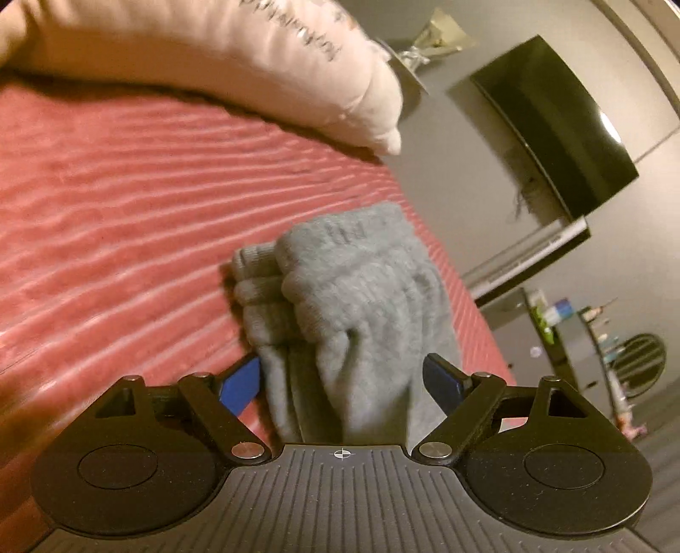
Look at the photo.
How far does the camera sit from pixel (236,220)? Report lengths in cm. 17.3 centimeters
closest to cam between pixel (219,123) and pixel (496,182)? pixel (219,123)
How far into the scene is pixel (290,411), counting from the camera? Report lengths in cm. 13.4 centimeters
